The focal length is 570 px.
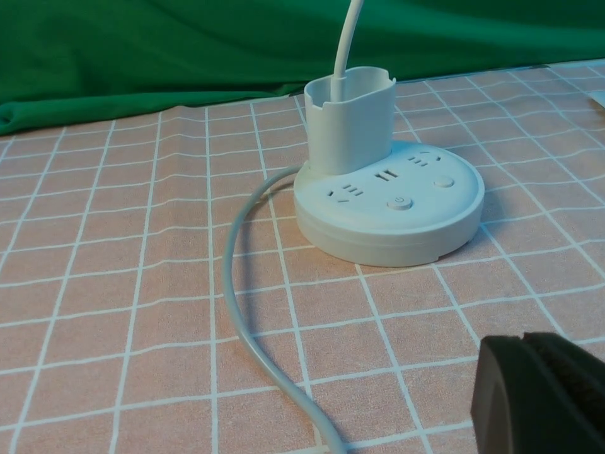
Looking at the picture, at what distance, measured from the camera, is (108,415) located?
28.0cm

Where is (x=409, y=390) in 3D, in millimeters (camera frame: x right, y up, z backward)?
(53, -81, -281)

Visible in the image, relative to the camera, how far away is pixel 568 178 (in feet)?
1.45

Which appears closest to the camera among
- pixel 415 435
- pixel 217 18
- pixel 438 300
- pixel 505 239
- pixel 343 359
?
pixel 415 435

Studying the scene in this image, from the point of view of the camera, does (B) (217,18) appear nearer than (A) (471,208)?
No

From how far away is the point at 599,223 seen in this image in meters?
0.39

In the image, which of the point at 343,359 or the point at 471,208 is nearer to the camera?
the point at 343,359

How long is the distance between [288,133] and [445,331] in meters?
0.29

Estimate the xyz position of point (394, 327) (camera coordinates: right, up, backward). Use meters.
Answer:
(0.052, -0.057, -0.318)

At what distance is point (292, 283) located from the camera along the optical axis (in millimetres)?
356

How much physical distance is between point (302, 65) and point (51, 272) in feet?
1.18

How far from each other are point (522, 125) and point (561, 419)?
18.82 inches

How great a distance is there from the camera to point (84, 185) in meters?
0.48

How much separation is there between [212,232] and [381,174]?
0.13 metres

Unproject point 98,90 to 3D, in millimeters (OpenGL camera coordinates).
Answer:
(-216, 145, -609)

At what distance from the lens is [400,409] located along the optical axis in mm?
272

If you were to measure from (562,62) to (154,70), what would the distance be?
1.488ft

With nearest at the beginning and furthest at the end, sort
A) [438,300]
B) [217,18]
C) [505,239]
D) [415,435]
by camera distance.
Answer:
1. [415,435]
2. [438,300]
3. [505,239]
4. [217,18]

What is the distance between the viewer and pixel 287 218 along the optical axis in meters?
0.42

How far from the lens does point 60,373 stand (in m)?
0.30

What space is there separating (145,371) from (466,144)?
1.101ft

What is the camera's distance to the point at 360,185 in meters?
0.39

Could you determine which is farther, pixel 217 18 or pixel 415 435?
pixel 217 18
